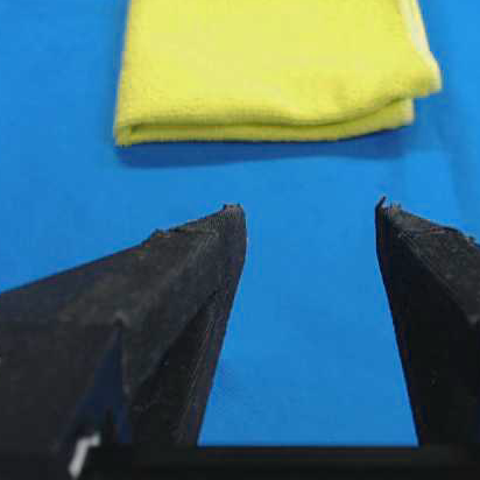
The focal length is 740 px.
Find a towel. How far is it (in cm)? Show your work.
Pixel: (273, 30)
Edge pixels: (126, 33), (424, 33)
Apparent size = 424 - 126 = 298 px
Real size ≈ 15.2 cm
Distance from the camera = focal length × real size / apparent size = 740 × 15.2 / 298 = 37.7 cm
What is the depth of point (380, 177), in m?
0.355
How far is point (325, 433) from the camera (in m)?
0.286
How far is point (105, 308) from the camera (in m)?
0.096
